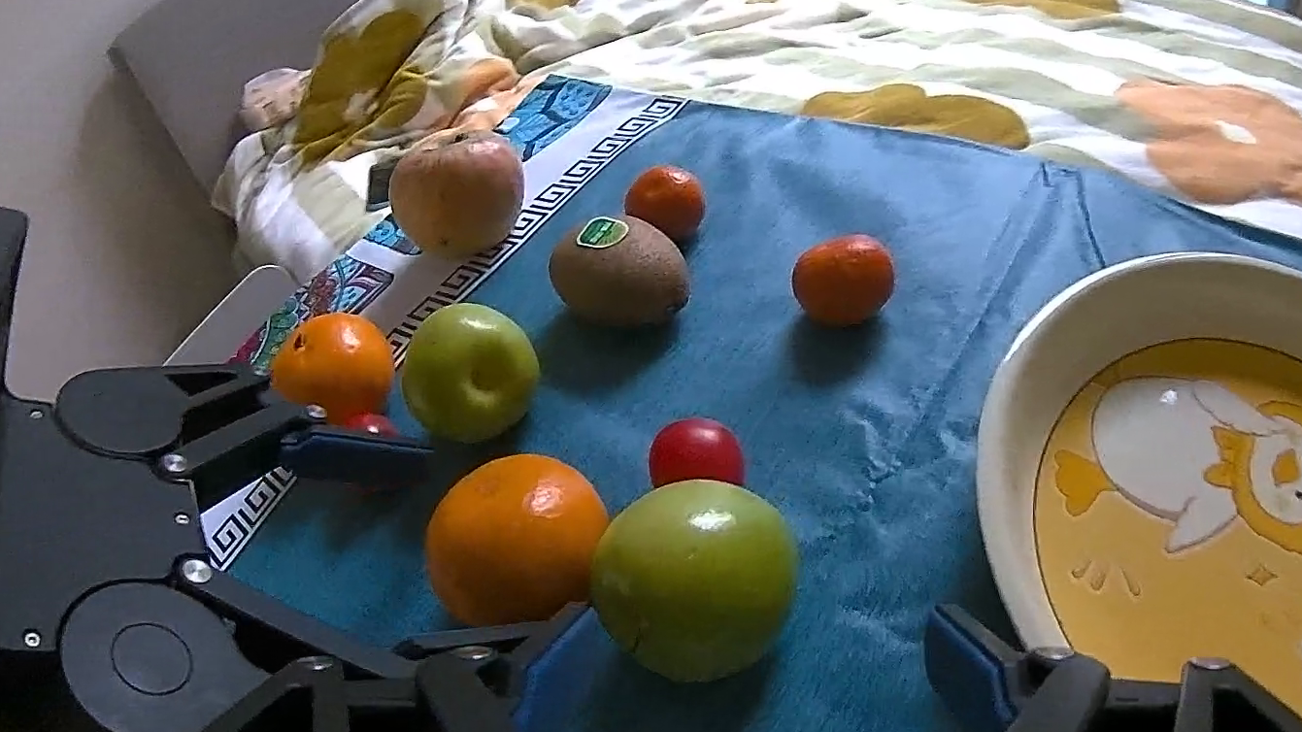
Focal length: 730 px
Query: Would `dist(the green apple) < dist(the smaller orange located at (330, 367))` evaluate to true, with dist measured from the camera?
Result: yes
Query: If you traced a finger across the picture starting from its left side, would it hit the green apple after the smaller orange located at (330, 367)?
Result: yes
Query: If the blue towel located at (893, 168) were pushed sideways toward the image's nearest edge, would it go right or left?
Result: right
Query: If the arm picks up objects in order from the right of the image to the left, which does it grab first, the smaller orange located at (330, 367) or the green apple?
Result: the green apple
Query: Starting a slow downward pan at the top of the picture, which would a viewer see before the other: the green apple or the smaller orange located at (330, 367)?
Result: the smaller orange
